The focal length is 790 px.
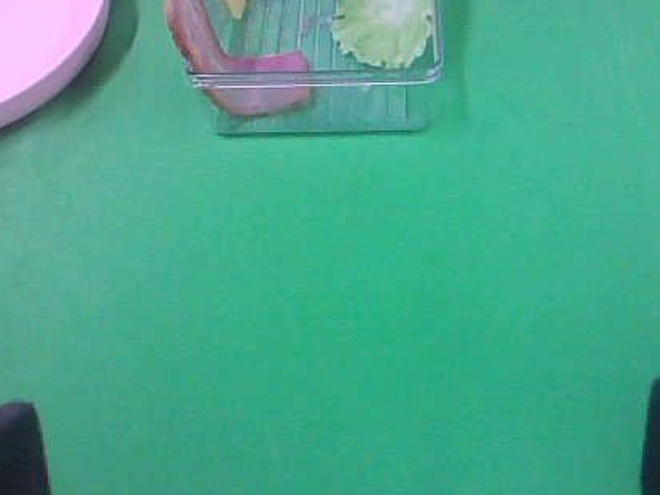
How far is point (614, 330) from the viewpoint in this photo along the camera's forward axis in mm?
362

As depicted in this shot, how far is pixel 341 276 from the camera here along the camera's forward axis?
0.389 m

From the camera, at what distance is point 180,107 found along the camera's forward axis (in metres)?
0.461

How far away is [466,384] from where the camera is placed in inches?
13.88

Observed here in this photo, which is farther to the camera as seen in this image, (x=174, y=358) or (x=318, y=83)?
(x=318, y=83)

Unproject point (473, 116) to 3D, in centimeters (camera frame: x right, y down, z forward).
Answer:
(7.9, -7.2, 44.1)

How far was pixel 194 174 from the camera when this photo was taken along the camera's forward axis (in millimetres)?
432

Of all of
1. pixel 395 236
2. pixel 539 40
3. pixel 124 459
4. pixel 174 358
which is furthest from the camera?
pixel 539 40

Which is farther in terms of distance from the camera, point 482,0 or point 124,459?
point 482,0

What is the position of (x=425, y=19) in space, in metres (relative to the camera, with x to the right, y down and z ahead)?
(0.053, -0.126, 0.440)

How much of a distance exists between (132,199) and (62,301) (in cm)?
6.6

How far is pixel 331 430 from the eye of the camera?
1.136 feet

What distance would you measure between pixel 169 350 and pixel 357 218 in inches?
4.51

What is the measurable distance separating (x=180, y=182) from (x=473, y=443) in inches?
8.10

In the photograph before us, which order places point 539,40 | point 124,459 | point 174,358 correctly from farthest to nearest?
1. point 539,40
2. point 174,358
3. point 124,459

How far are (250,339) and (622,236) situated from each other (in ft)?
0.615

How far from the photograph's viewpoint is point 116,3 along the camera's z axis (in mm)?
517

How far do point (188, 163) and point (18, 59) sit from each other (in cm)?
13.7

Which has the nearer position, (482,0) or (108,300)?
(108,300)

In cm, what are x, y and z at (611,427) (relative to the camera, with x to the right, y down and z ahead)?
(11.9, 7.6, 33.7)

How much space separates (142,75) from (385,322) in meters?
0.222

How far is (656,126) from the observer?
0.428 meters

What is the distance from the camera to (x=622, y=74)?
451 mm
